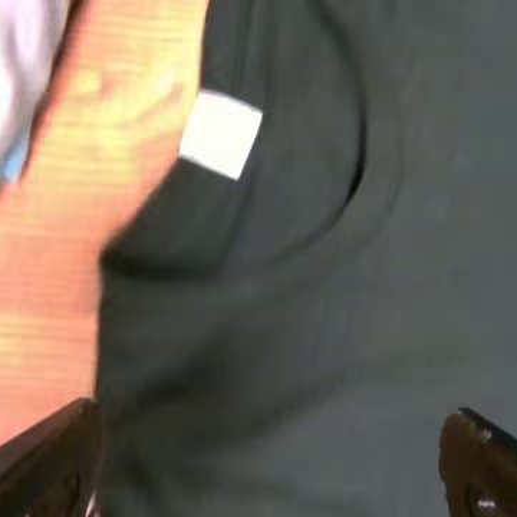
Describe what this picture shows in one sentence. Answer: A dark garment with a small white tag lies on a light wood-grain surface, with part of a pale cloth at the upper left and brown gripper fingers at the lower corners.
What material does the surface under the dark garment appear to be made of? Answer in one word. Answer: Wood
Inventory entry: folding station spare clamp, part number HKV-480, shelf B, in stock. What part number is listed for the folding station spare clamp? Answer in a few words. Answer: HKV-480
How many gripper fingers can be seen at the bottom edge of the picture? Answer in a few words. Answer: Two fingers
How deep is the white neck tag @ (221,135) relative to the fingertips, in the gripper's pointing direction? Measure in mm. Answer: 165
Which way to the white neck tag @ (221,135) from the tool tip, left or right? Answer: left
